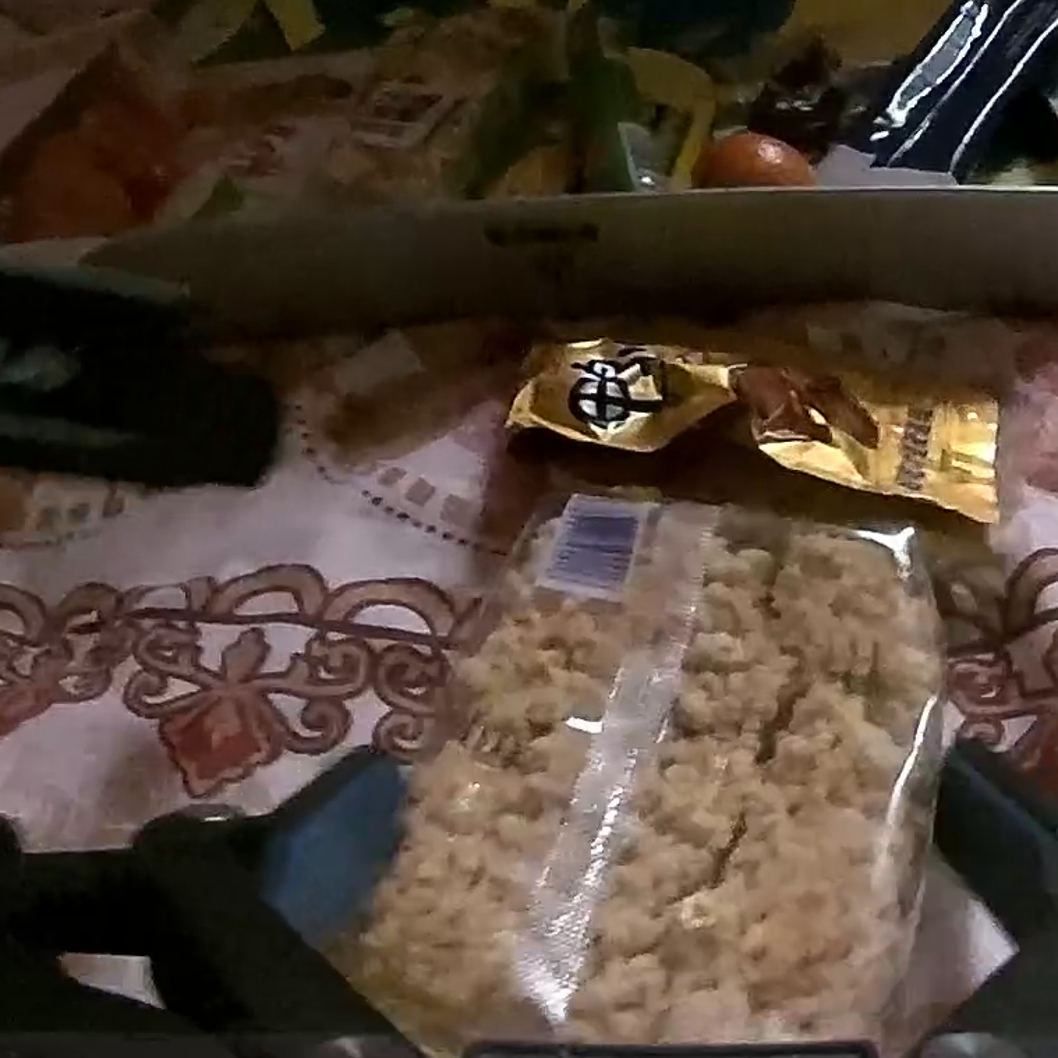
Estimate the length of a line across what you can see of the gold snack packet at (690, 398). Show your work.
Actual span ≈ 9.4 cm
Edge pixels: (527, 366), (994, 459)
Span in the image = √((994 - 527)² + (459 - 366)²) = 476 px
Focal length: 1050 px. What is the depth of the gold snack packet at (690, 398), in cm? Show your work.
Depth = focal length × actual span / span in the image = 1050 × 9.4 / 476 = 20.7 cm
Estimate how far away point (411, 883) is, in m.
0.121
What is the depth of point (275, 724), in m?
0.168
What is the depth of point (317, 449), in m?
0.215
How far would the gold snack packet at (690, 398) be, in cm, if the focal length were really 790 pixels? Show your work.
Depth = focal length × actual span / span in the image = 790 × 9.4 / 476 = 15.6 cm
